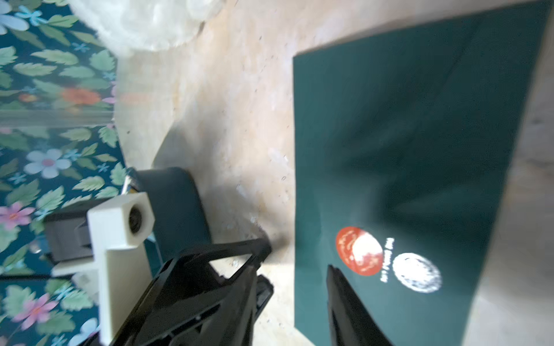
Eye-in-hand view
(1) How far away does the point at x=179, y=159 sit from the point where this was shot?
Solution: Approximately 0.325 m.
(2) Distance of the point at x=499, y=243 relative to the point at x=179, y=159?
Solution: Approximately 0.363 m.
(3) Find the depth of the point at x=74, y=245.
Solution: Approximately 0.130 m.
